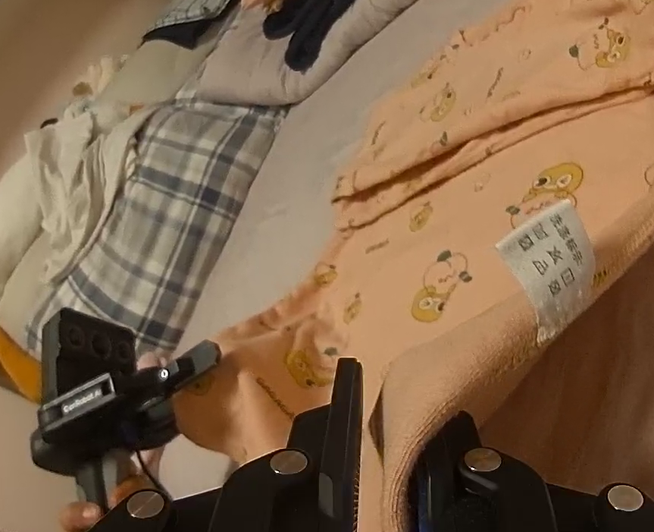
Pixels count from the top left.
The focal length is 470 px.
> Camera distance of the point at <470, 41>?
Around 11.4 inches.
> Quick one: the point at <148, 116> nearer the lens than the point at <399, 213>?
No.
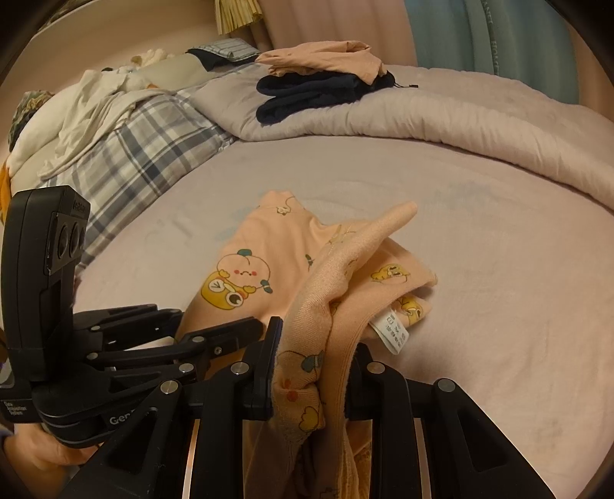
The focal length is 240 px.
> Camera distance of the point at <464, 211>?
Around 6.7 inches.
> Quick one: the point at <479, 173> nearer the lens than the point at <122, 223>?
Yes.
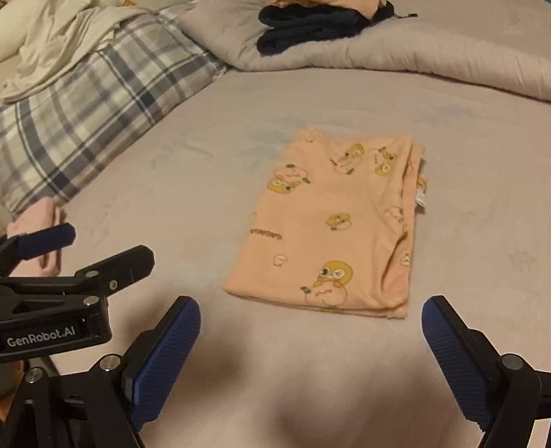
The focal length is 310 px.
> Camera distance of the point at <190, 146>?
Around 17.0 inches.
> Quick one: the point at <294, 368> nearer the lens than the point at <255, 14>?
Yes.
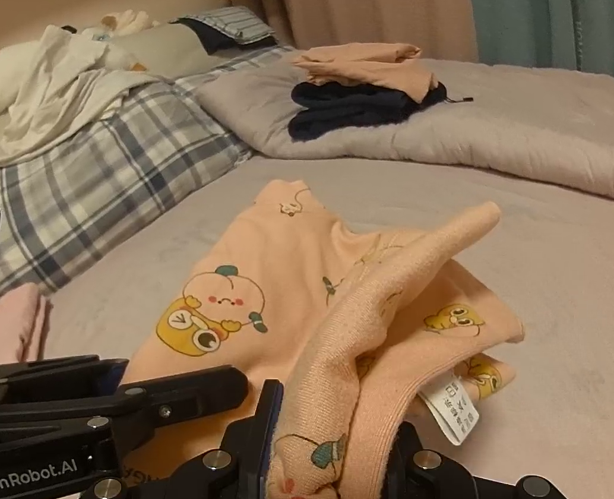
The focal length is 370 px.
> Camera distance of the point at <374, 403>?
Around 3.1 inches.
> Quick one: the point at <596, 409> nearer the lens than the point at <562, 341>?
Yes.
